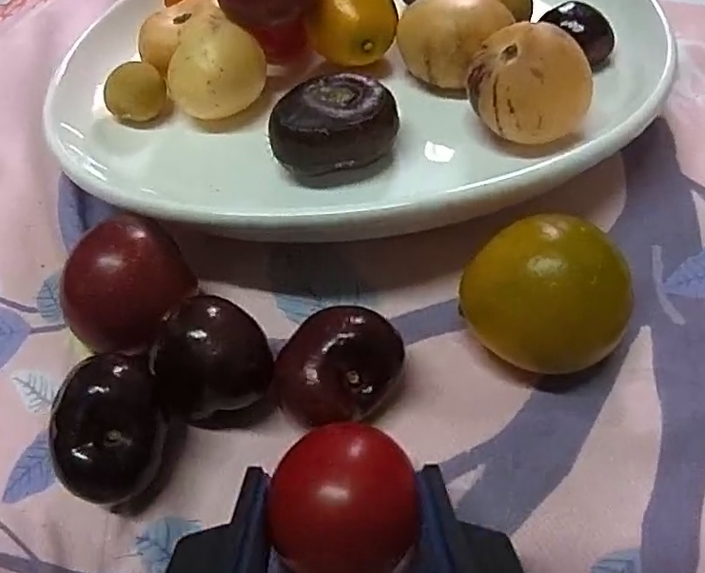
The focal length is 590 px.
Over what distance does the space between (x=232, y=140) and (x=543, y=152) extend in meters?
0.112

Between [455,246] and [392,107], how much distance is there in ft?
0.165

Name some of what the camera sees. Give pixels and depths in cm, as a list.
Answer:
- dull red plum (122, 284): 14.5 cm
- dark cherry-like fruit (341, 365): 13.0 cm
- yellow-green fruit (545, 293): 12.6 cm
- white plate (545, 182): 14.4 cm

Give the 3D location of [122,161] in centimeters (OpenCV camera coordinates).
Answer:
(-8.7, -4.9, 20.8)

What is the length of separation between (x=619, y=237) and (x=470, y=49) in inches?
3.28

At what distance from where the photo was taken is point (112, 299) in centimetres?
14.5

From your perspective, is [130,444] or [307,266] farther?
[307,266]

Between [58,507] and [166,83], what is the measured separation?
15.7cm

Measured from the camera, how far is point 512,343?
0.436 ft

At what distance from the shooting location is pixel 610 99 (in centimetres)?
19.1

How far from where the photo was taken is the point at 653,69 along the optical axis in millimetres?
176

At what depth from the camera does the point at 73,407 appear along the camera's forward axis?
0.406ft

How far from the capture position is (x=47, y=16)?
0.364 meters

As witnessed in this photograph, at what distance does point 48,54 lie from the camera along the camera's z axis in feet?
1.031

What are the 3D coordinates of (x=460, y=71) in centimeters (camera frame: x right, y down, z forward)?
(3.9, -7.8, 20.0)

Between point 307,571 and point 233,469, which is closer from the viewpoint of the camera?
point 307,571

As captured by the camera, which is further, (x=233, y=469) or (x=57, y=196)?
(x=57, y=196)

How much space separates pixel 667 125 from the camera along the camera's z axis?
198 millimetres
